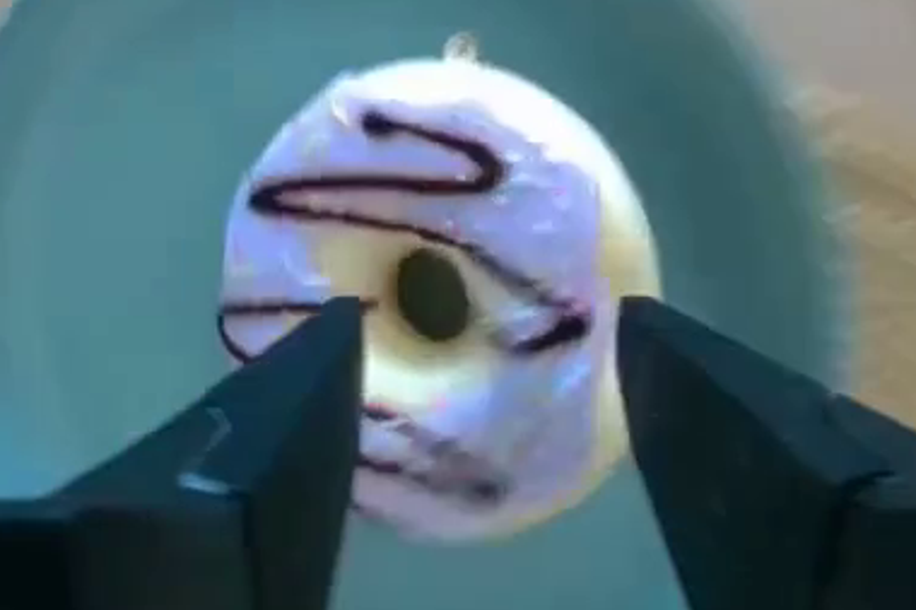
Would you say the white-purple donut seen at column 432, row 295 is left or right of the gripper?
Left.
